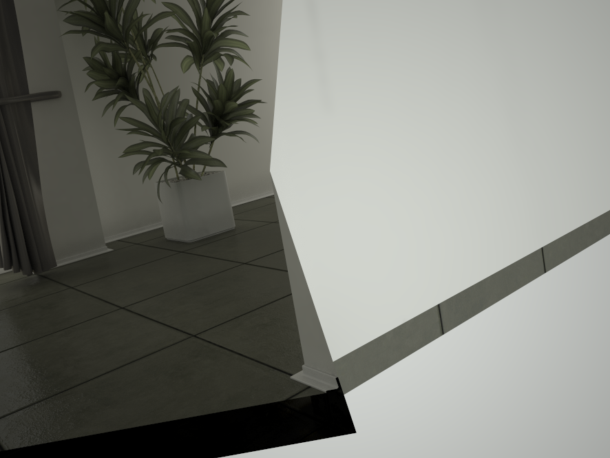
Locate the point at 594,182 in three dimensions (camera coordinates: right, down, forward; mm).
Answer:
(1212, -191, 2511)

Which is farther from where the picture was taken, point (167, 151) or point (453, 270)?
point (167, 151)

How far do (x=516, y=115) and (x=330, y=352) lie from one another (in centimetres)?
112

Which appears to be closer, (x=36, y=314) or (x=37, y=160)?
(x=36, y=314)

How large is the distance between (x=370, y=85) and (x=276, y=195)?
1.48 ft

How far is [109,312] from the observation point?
2.45m

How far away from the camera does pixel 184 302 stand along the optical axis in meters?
2.40

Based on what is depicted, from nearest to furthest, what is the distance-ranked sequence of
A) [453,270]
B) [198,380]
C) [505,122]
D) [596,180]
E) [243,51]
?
[198,380], [453,270], [505,122], [596,180], [243,51]

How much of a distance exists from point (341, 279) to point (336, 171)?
0.29m

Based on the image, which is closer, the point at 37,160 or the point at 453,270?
the point at 453,270

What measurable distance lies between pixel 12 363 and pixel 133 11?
202cm

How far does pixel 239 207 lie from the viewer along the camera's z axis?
4.45 m

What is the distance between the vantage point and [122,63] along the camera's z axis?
3.97 metres

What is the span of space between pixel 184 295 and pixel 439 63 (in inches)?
53.1

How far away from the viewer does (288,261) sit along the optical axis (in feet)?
4.99

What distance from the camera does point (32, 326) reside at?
2.45m

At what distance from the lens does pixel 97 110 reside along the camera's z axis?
3894 millimetres

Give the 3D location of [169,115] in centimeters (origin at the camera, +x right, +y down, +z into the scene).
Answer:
(-76, -63, 337)

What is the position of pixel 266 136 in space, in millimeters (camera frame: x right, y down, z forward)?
(-300, -727, 4724)

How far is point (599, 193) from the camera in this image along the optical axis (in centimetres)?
254

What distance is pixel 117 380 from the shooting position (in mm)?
1784

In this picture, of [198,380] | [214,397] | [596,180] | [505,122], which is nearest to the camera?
[214,397]

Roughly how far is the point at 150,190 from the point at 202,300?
6.47 ft
